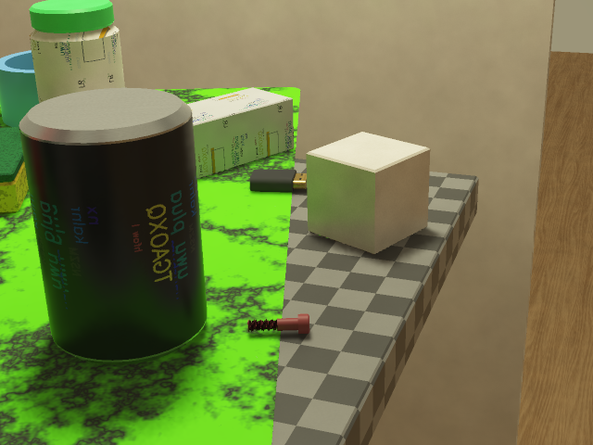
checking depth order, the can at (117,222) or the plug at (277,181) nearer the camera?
The can.
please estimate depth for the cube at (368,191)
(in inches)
Looks like 19.2 inches.
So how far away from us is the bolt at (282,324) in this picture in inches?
Its depth is about 16.5 inches.
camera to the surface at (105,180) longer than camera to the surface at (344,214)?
no
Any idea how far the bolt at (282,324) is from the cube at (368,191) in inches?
About 4.1 inches.
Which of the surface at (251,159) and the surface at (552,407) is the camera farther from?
Probably the surface at (552,407).
